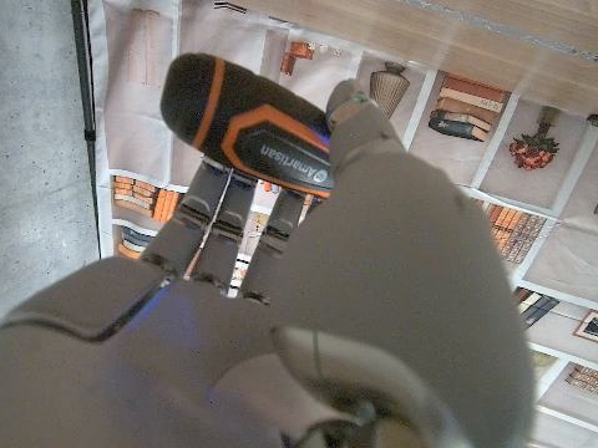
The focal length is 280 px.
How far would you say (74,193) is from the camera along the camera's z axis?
0.774 metres

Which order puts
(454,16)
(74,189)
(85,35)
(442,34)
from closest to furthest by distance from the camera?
1. (454,16)
2. (442,34)
3. (85,35)
4. (74,189)

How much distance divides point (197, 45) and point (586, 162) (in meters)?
0.836

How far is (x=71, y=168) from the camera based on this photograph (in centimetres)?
75.6

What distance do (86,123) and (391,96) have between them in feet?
2.316

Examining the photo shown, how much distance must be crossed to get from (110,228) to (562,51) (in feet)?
3.088

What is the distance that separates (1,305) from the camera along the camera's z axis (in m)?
0.622

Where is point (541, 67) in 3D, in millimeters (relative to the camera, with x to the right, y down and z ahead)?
(319, -192, 422)

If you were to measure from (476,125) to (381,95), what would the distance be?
20.0 cm

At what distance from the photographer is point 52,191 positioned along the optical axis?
0.705 metres

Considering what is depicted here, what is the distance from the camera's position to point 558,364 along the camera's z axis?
0.799 metres

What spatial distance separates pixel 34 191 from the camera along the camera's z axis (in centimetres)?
64.4

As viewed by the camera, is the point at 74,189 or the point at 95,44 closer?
the point at 95,44

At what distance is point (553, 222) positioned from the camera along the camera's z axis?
0.686 meters

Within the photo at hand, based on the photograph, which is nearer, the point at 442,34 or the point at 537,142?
the point at 442,34

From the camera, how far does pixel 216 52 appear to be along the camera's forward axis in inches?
22.49

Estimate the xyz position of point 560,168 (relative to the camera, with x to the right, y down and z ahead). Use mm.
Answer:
(538, -105, 657)

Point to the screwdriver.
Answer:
(258, 125)
